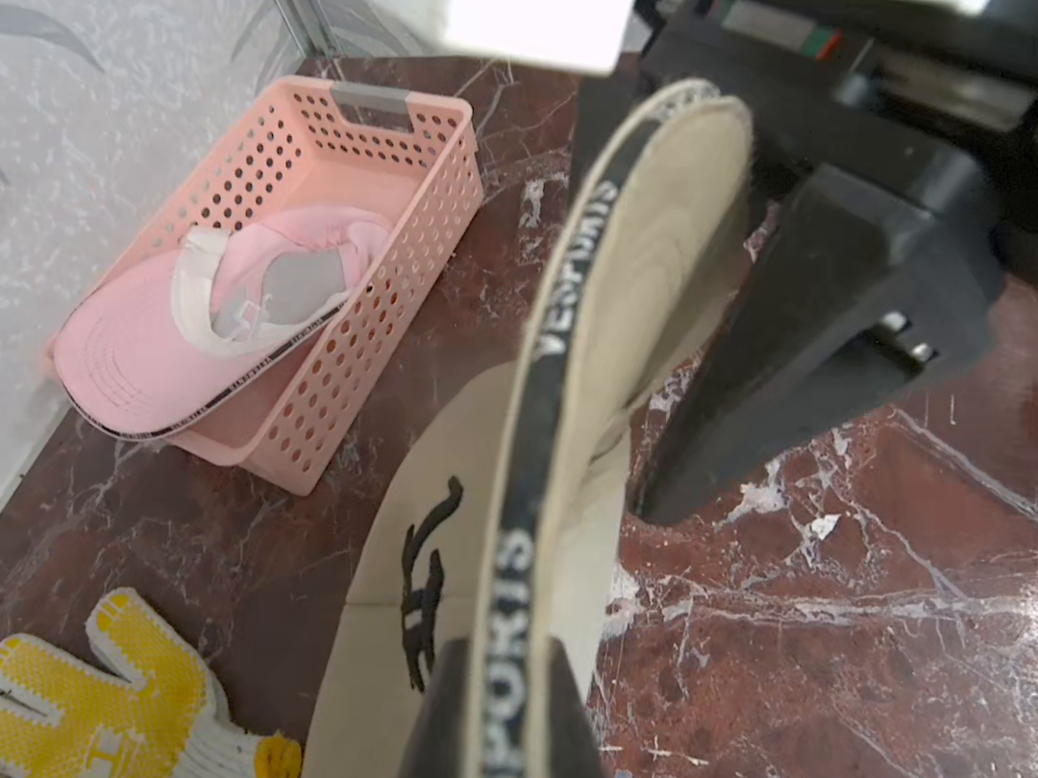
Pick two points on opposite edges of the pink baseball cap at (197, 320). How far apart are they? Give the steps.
Physical span ≈ 24.6 cm
Edges: (73, 401), (365, 212)
Span in the image = √((365 - 73)² + (401 - 212)²) = 348 px
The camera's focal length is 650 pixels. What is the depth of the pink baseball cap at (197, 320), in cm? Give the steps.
Depth = focal length · physical span / span in the image = 650 · 24.6 / 348 = 45.9 cm
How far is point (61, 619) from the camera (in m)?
0.422
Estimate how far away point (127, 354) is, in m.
0.415
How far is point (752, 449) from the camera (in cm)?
14.0
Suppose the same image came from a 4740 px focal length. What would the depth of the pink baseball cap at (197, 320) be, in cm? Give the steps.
Depth = focal length · physical span / span in the image = 4740 · 24.6 / 348 = 335.1 cm
